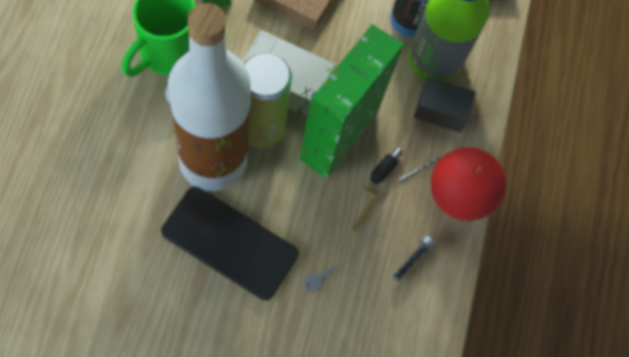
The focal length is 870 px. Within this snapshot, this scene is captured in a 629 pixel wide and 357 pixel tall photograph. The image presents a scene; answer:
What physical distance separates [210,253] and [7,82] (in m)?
0.31

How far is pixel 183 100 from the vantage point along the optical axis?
771 millimetres

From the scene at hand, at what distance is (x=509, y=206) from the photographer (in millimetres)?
1705

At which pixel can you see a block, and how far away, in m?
[444,104], 0.979 m

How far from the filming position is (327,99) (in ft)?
2.71

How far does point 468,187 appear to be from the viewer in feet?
2.98

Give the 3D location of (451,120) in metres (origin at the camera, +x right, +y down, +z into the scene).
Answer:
(0.152, -0.064, 0.985)

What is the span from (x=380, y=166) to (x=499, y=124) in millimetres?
155

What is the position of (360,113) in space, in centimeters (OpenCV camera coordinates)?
(4.6, -6.6, 88.4)

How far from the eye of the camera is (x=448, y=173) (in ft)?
3.01

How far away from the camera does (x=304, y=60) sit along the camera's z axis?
97.1 cm

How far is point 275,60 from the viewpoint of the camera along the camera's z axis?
86.6 centimetres

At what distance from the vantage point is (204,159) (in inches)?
34.08
